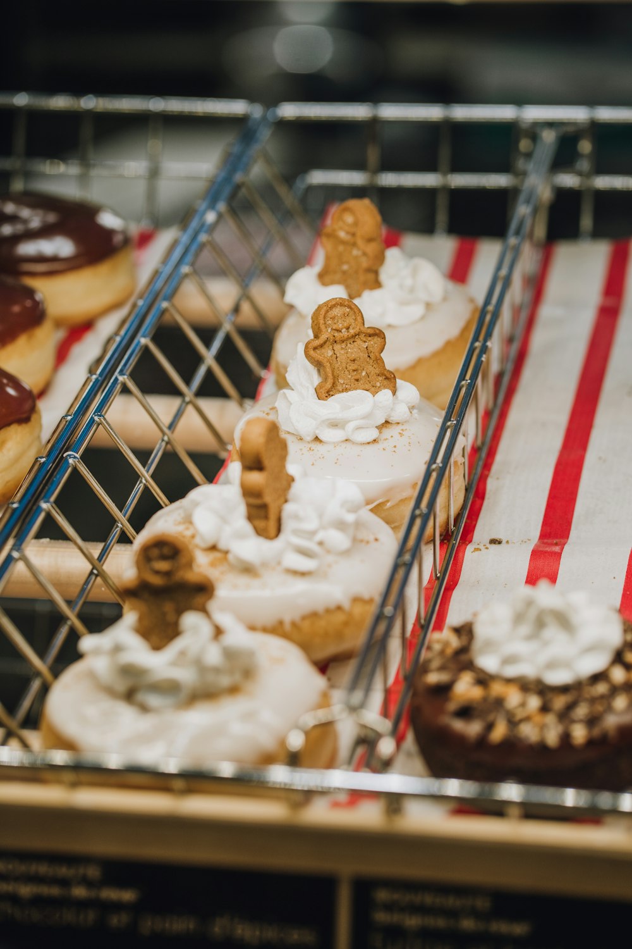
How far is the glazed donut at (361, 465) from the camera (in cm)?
94.2
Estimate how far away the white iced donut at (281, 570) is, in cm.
88.0
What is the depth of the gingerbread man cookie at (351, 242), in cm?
103.7
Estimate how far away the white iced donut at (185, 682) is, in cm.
81.2
